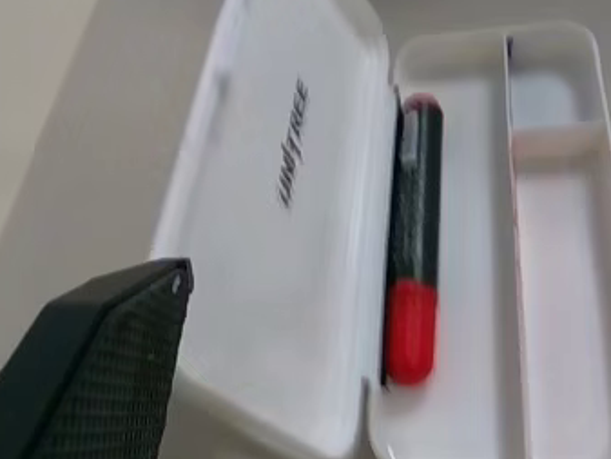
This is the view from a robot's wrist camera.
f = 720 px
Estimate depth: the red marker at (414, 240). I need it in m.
0.240 meters.
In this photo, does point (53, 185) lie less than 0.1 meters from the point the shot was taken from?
No.
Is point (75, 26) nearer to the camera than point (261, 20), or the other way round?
Point (261, 20).
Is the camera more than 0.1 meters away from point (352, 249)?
Yes.
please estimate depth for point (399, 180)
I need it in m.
0.257 meters.
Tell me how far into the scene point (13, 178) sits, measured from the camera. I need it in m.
0.343 meters.
